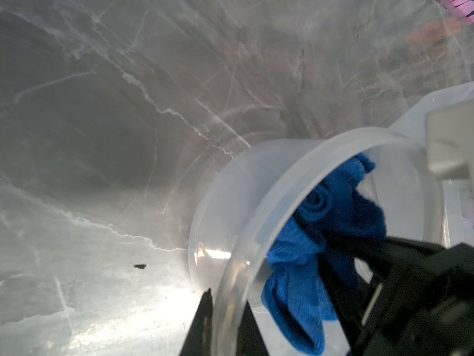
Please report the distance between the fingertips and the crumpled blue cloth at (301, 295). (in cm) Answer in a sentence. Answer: Measured at the fingertips, my distance to the crumpled blue cloth at (301, 295) is 6.5 centimeters.
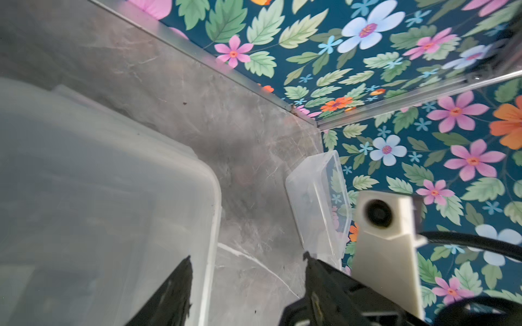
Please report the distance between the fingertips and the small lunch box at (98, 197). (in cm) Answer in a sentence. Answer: Measured at the fingertips, my distance to the small lunch box at (98, 197) is 12.4 centimeters.
